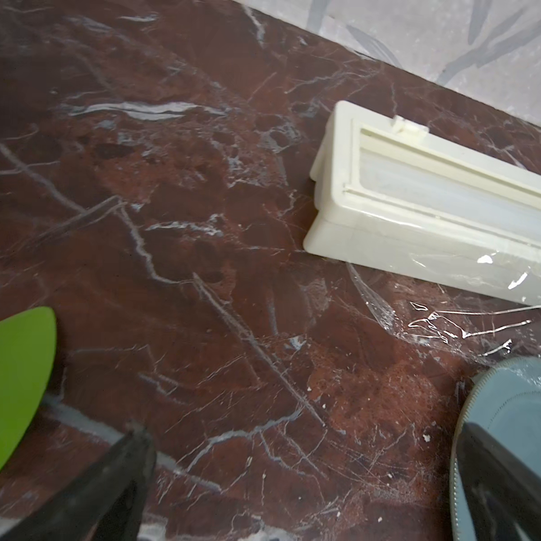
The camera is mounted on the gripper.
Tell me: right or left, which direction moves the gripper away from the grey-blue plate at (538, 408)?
left
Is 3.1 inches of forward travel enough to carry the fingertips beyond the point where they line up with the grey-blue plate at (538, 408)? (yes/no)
no
